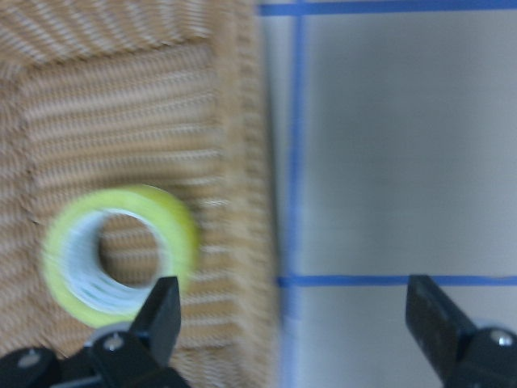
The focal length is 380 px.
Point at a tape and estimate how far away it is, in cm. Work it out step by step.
Location: (81, 287)
Edges: (49, 289), (189, 213)
Size in pixels = √((189 − 49)² + (289 − 213)²) = 159 px
Real size ≈ 12.4 cm
Depth = focal length × real size / size in pixels = 380 × 12.4 / 159 = 29.6 cm
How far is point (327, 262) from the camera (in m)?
0.34
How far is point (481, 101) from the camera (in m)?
0.32
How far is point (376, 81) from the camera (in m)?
0.32
